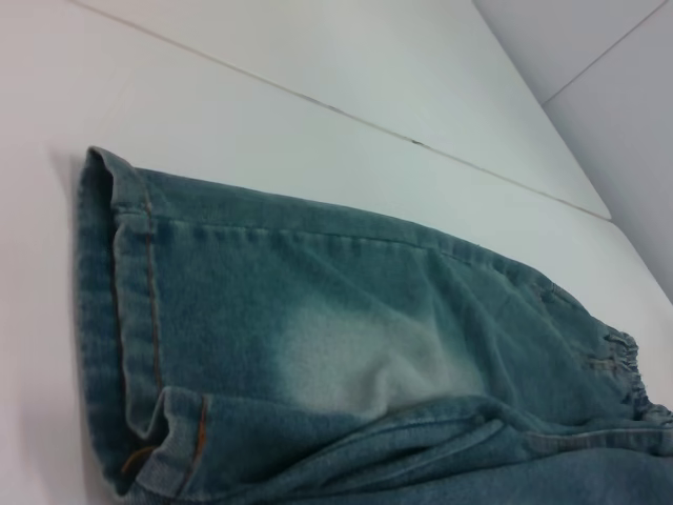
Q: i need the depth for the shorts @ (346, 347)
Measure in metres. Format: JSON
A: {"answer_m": 0.341}
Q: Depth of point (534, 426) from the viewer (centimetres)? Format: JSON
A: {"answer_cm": 38.8}
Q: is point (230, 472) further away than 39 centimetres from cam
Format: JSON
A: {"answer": false}
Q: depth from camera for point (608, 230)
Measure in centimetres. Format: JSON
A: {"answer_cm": 85.1}
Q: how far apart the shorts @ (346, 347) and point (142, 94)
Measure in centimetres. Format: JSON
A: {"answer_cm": 17.9}
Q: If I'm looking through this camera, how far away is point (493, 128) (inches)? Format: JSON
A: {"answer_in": 30.6}
